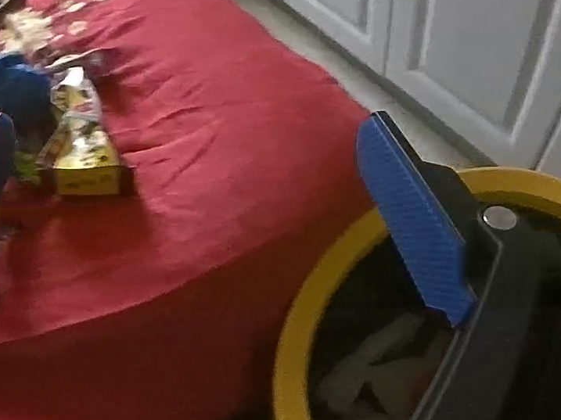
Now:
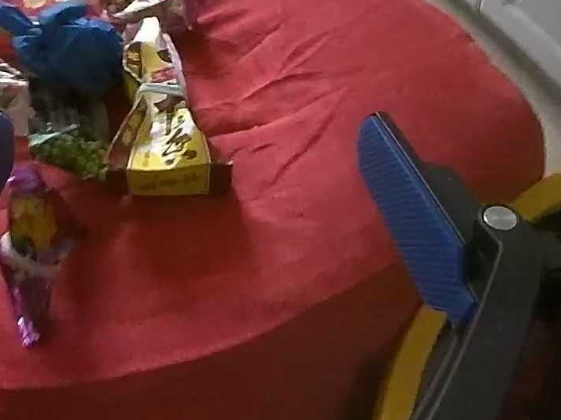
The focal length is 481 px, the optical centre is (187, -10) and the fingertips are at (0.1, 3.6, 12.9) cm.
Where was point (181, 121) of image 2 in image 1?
[97, 138]
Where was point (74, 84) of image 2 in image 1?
[14, 113]
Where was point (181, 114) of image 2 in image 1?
[97, 134]
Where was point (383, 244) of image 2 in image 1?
[256, 228]
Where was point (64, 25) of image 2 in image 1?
[7, 67]
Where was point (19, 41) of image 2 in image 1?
out of view
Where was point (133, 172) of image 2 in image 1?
[59, 172]
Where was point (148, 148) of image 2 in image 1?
[71, 156]
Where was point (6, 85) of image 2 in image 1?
out of view
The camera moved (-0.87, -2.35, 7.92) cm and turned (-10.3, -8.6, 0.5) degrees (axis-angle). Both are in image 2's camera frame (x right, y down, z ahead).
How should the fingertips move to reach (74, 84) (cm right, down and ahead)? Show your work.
Same point in image 1: (14, 113)
Lens distortion: too large to triangulate
Depth ~ 24.8 cm
Right of the camera ~ -6.0 cm
Down from the camera ~ 5.0 cm
From the fingertips = (right, down, depth) - fingertips = (-6.0, 5.0, 24.8) - (0.1, 3.6, 12.9) = (-6.1, 1.4, 11.9) cm
Between the fingers? no
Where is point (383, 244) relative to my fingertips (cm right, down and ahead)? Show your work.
Same point in image 1: (256, 228)
Lens distortion: too large to triangulate
Depth ~ 17.5 cm
Right of the camera ~ 8.6 cm
Down from the camera ~ 11.1 cm
From the fingertips = (right, down, depth) - fingertips = (8.6, 11.1, 17.5) - (0.1, 3.6, 12.9) = (8.5, 7.5, 4.6) cm
Between the fingers? no
